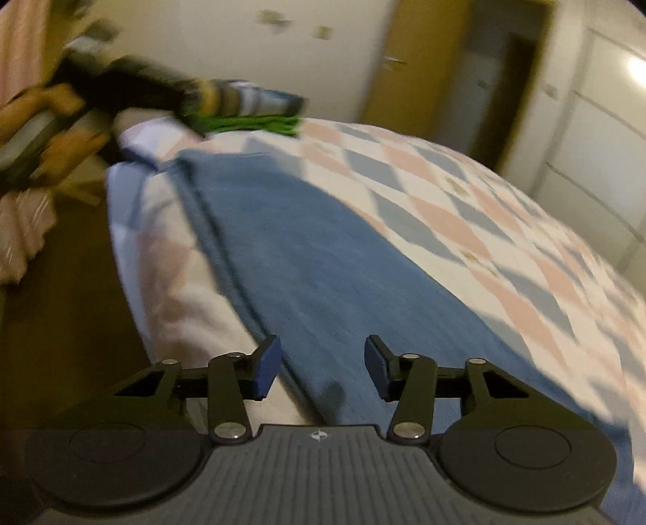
**How far is the point at (429, 397) from the point at (409, 52) (centimetres)?**
Approximately 212.6 centimeters

**The point at (429, 397) and the point at (394, 39): which is further from the camera?**
The point at (394, 39)

**Estimate the distance from the camera to the point at (339, 413). [centimetres]**
Approximately 15.4 centimeters

**Is the point at (409, 52) further back in the scene than the point at (206, 346)? (Y/N)**
Y

**checking depth order, the point at (423, 497) or the point at (196, 46) nearer the camera?**
The point at (423, 497)

**how far is the point at (339, 413) from the point at (394, 39) in real life
[centimetres]**
Approximately 206.9 centimeters

**How far off is the point at (196, 46) from the point at (423, 497) (centimetres)?**
Approximately 176.6 centimeters

